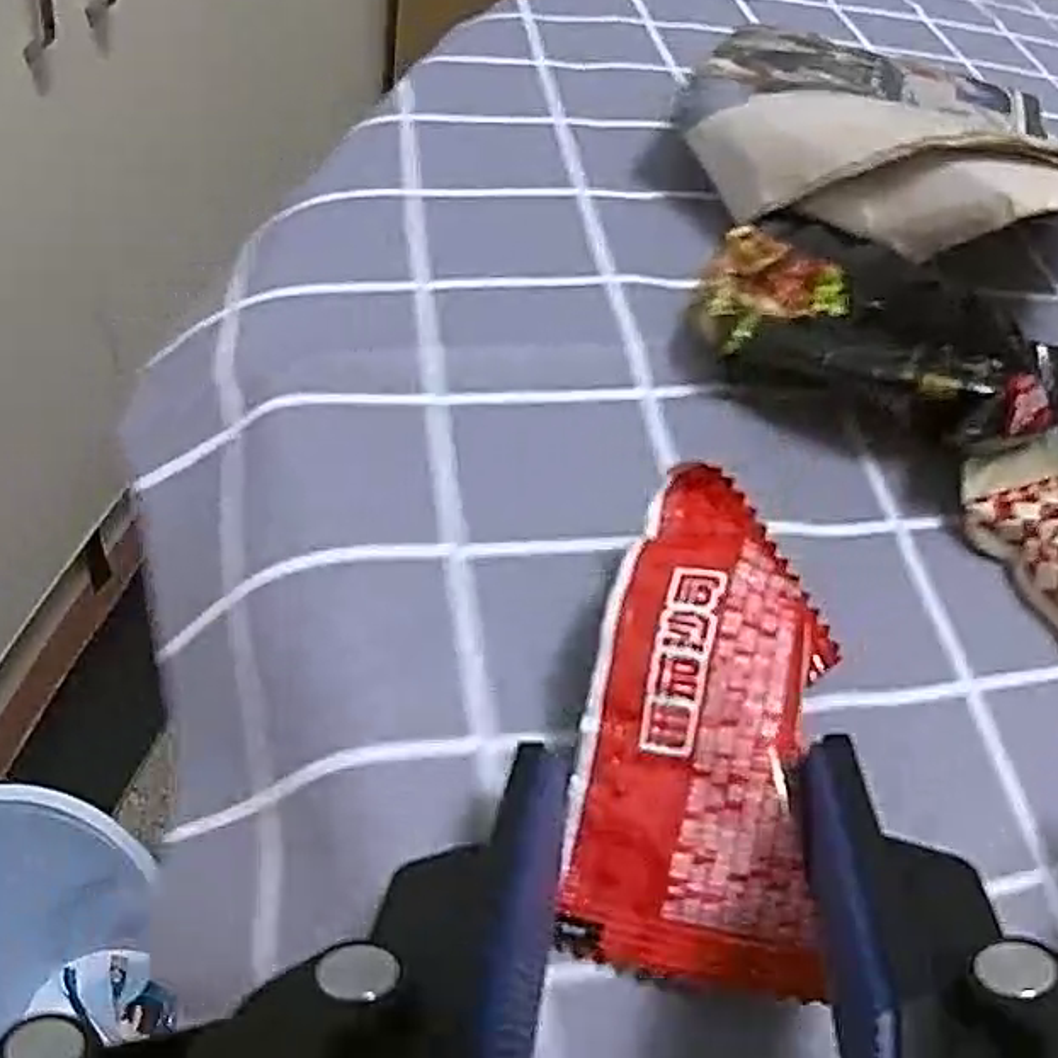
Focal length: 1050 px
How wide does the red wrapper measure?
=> Around 3 cm
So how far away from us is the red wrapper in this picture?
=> Around 13 cm
